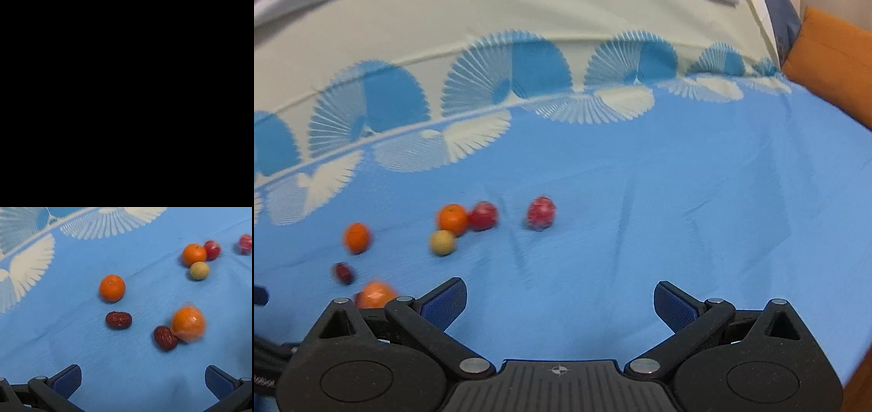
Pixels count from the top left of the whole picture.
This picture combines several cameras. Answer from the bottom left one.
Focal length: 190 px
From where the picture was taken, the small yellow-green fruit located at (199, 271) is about 24.2 centimetres away.
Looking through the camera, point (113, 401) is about 19.1 centimetres away.
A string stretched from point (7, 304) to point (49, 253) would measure 13.9 centimetres.
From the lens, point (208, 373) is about 12.4 centimetres away.
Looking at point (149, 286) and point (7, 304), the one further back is point (7, 304).
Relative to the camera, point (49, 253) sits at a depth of 37.8 centimetres.
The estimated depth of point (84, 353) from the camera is 23.5 centimetres.
